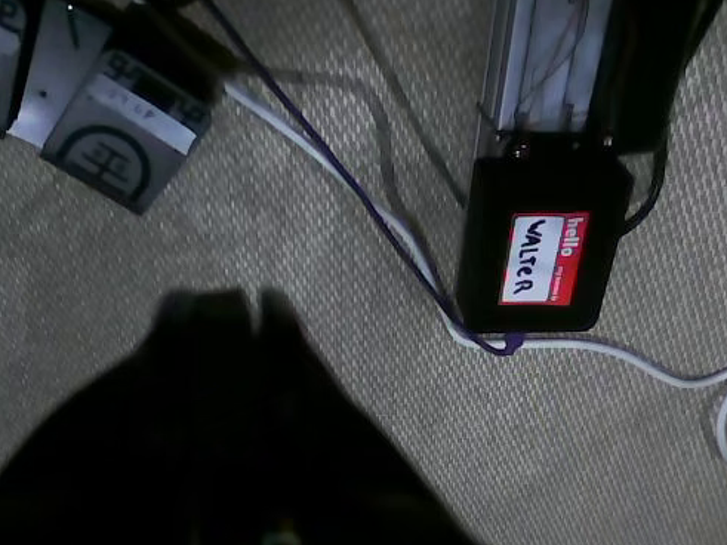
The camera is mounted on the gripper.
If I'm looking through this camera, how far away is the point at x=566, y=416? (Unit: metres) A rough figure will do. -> 0.73
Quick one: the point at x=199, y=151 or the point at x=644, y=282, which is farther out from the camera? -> point at x=644, y=282
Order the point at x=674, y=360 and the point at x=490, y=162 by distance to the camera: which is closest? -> point at x=490, y=162
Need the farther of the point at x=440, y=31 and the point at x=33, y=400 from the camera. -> point at x=33, y=400
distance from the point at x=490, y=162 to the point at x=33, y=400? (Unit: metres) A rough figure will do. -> 0.42
